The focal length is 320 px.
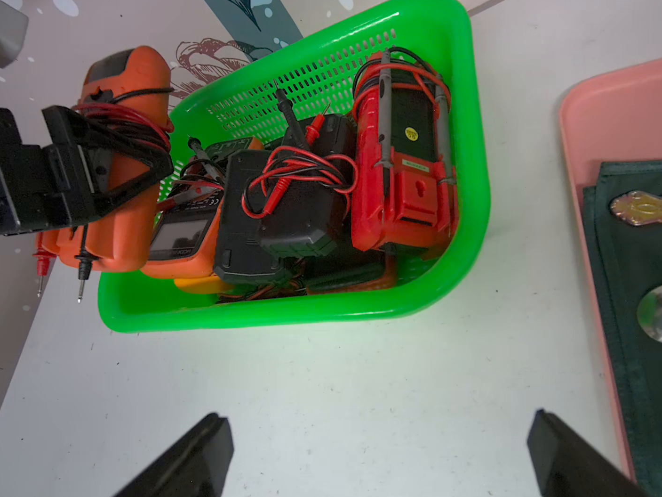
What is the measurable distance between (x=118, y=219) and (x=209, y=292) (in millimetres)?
122

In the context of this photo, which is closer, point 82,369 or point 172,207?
point 172,207

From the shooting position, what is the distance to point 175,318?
0.901 ft

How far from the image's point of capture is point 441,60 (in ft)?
0.88

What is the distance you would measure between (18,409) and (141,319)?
0.42 m

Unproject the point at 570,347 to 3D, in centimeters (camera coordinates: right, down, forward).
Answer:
(16.8, 6.5, 19.9)

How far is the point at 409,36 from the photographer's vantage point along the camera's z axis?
0.28m

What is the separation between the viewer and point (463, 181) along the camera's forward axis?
0.610 ft

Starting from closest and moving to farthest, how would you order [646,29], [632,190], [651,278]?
[651,278] < [632,190] < [646,29]

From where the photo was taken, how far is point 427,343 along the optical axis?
0.25 m

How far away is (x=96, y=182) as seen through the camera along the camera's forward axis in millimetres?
262

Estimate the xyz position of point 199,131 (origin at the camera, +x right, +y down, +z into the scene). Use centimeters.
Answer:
(-16.2, -13.8, 43.1)

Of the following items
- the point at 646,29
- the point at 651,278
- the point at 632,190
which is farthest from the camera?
the point at 646,29

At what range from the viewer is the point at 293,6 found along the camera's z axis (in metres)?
0.42

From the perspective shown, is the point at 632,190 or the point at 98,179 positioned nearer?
the point at 632,190

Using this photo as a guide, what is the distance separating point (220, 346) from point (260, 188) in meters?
0.18

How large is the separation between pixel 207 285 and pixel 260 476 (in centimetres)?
17.9

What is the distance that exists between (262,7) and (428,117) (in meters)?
0.30

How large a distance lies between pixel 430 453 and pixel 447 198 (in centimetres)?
17.9

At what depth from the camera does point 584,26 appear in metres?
0.28

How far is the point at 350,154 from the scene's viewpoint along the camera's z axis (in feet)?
0.89

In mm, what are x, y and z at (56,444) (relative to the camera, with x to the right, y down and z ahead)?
(-346, 234, 464)
